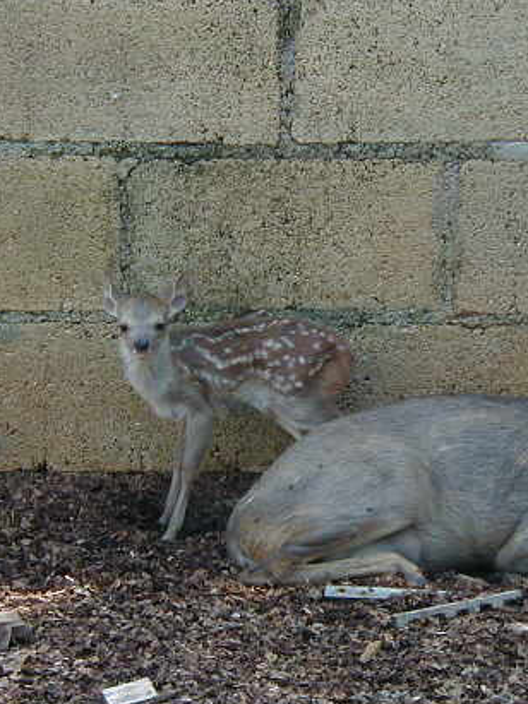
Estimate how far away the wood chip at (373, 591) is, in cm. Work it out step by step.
Endpoints: (321, 590), (423, 594)
Physical size ≈ 33.4 cm
Size in pixels = √((423 - 321)² + (594 - 590)²) = 102 px
Focal length ≈ 1450 px
Distance from the camera = focal length · physical size / size in pixels = 1450 · 33.4 / 102 = 474.8 cm
